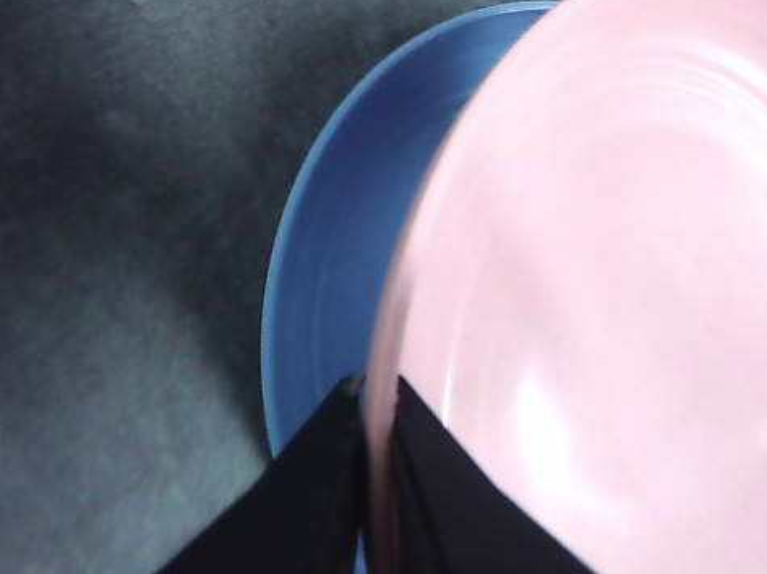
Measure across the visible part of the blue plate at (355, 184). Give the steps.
True size ≈ 11.4 cm
Edge pixels: (264, 399), (464, 15)
Size in pixels = √((464 - 264)² + (399 - 15)²) = 433 px
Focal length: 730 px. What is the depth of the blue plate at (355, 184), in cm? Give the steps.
Distance from the camera = focal length · true size / size in pixels = 730 · 11.4 / 433 = 19.2 cm
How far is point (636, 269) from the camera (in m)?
0.170
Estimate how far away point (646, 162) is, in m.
0.174
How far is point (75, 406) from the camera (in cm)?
18.1
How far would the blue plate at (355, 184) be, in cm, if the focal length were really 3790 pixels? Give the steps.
Distance from the camera = focal length · true size / size in pixels = 3790 · 11.4 / 433 = 99.8 cm
